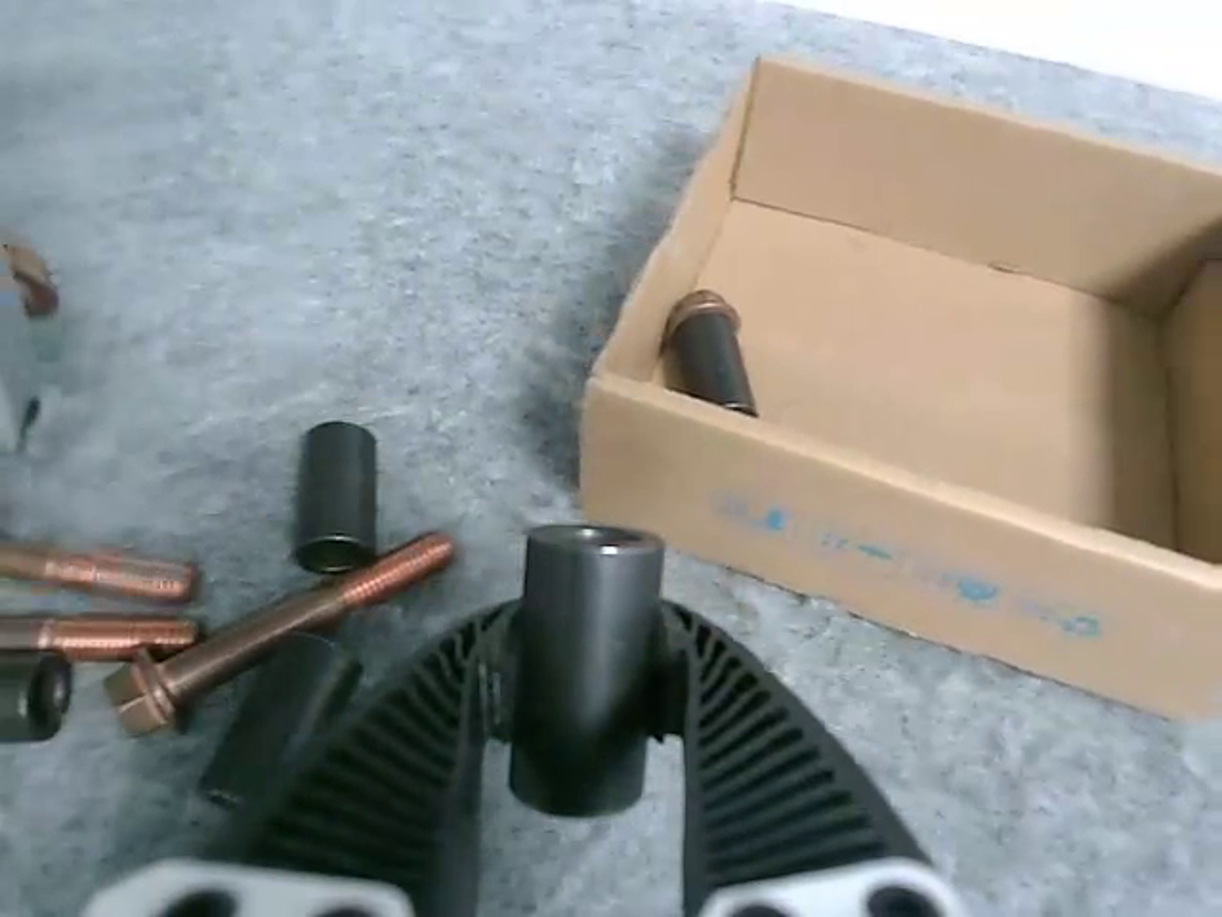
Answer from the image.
- Depth comparison between the upright dark sleeve seen at (587, 650) and the cardboard box seen at (879, 553): which is farther?
1: the cardboard box 2: the upright dark sleeve
- 1
- What is the longest measurement of the loose sleeve seen at (335, 499)?
1: 3.7 cm 2: 2.1 cm
- 1
- Camera distance of the bolt seen at (275, 627)?
1: 8.2 cm 2: 18.0 cm
- 2
